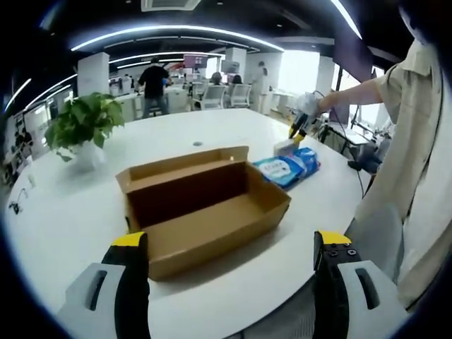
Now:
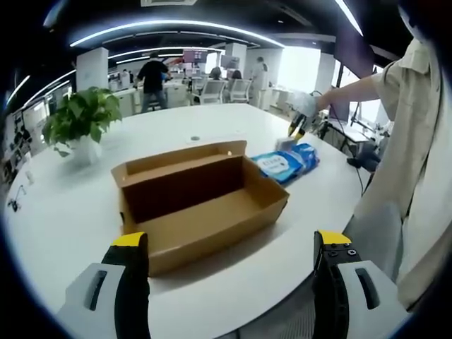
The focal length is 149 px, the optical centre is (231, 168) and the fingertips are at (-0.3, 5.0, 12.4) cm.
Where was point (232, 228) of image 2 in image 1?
[236, 232]
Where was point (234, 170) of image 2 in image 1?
[236, 175]
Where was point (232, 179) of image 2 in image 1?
[235, 184]
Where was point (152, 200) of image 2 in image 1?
[157, 205]
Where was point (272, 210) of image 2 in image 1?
[274, 214]
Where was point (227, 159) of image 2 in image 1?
[229, 165]
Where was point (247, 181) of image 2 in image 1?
[250, 186]
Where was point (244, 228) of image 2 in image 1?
[247, 232]
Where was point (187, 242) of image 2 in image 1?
[192, 246]
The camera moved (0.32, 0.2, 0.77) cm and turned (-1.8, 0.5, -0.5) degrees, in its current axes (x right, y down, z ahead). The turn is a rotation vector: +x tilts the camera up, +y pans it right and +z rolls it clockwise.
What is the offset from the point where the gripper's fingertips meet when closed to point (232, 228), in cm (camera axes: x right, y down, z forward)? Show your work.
In image 1: (236, 232)
Lens distortion: small
Corrected for the turn = (236, 232) rotated by (1.8, -0.5, 0.5) degrees = (234, 227)
Disparity in x = 234 - 232 = 2 px, too small to triangulate
Depth ≈ 20.9 cm
Right of the camera ≈ 0.2 cm
Down from the camera ≈ 8.9 cm
Offset = (right, down, depth) - fingertips = (0.2, 8.9, 20.9) - (-0.3, 5.0, 12.4) = (0.5, 3.9, 8.5) cm
Between the fingers? no
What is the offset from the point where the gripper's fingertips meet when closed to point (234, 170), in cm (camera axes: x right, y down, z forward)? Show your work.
In image 1: (236, 175)
Lens distortion: small
Corrected for the turn = (236, 175) rotated by (1.8, -0.5, 0.5) degrees = (235, 170)
Disparity in x = 235 - 234 = 1 px, too small to triangulate
Depth ≈ 36.5 cm
Right of the camera ≈ 0.6 cm
Down from the camera ≈ 0.6 cm
Offset = (right, down, depth) - fingertips = (0.6, 0.6, 36.5) - (-0.3, 5.0, 12.4) = (0.9, -4.4, 24.1) cm
Between the fingers? no
